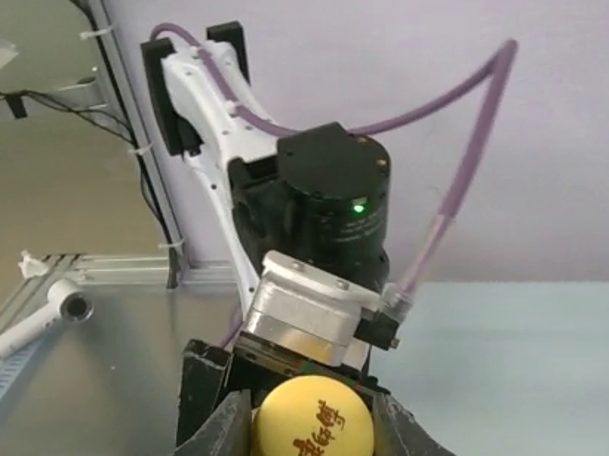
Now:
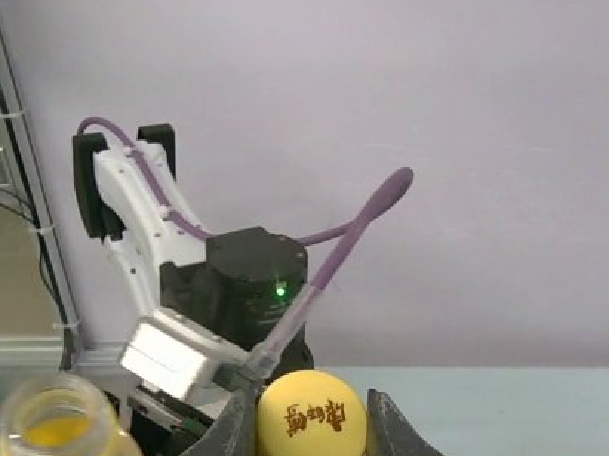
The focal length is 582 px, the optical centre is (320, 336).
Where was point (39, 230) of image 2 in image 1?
[137, 150]
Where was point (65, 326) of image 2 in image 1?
[170, 246]
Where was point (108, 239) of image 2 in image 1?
[187, 154]
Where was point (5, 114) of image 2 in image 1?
[95, 31]
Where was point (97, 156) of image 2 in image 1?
[164, 61]
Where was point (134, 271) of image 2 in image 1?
[214, 187]
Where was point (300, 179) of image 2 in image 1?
[397, 77]
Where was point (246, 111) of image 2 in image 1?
[336, 3]
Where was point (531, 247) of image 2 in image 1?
out of view
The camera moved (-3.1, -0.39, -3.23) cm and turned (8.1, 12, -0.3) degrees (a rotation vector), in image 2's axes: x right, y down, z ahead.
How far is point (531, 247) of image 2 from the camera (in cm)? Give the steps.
Same point in image 1: out of view, so can't triangulate
Depth by eye ≈ 86.8 cm
